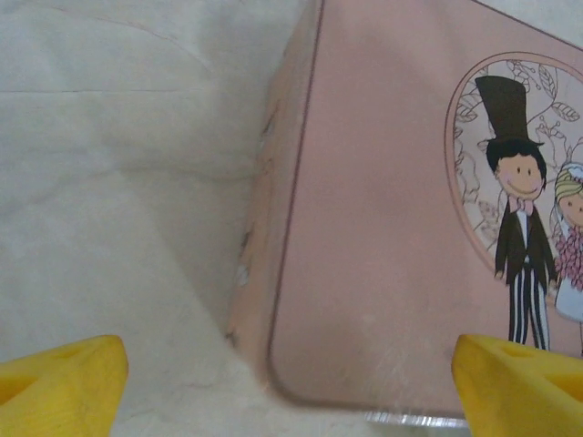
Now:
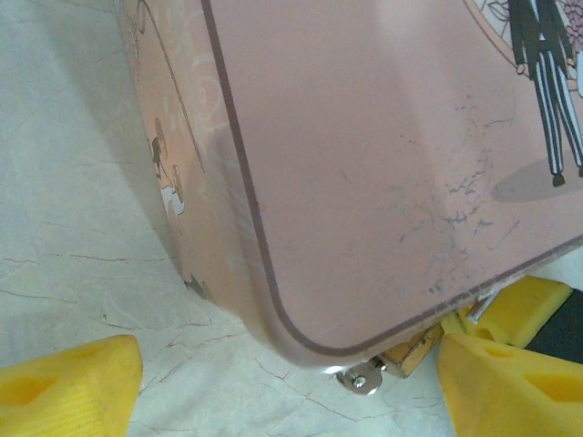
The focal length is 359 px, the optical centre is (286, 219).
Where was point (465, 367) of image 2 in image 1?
on the gripper
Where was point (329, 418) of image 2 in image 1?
out of view
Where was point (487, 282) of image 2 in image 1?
moved
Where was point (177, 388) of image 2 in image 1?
out of view
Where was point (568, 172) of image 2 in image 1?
out of view
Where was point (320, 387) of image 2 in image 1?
out of view
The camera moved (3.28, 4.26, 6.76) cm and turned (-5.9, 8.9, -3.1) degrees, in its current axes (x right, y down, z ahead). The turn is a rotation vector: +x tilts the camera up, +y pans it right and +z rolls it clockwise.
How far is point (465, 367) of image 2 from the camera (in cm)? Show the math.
Same point in image 1: it moves with the camera, so can't triangulate
Depth by eye ≈ 8.1 cm
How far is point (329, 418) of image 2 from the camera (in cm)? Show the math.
Same point in image 1: out of view, so can't triangulate
Depth by eye ≈ 16.0 cm
